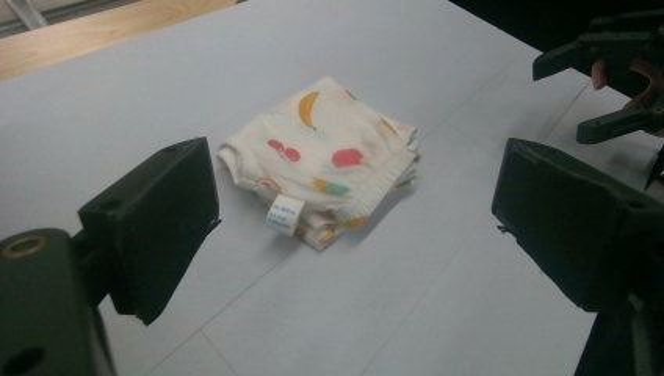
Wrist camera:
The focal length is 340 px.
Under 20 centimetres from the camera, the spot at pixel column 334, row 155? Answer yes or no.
no
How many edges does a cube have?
Twelve edges
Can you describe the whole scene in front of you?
A folded piece of white fabric with a colourful fruit print and a small white tag lies on a pale, flat surface. Two dark gripper fingers are open on either side of it. Part of another dark gripper or clamp-like device shows at the upper right, and a strip of light wood-coloured surface is at the upper left.
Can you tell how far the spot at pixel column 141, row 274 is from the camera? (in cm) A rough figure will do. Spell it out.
seven centimetres
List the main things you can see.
Folded fruit-print fabric, white tag, pale surface, dark gripper fingers
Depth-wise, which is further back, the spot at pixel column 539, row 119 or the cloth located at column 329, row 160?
the spot at pixel column 539, row 119
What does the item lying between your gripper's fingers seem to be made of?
It seems to be made of soft fabric.
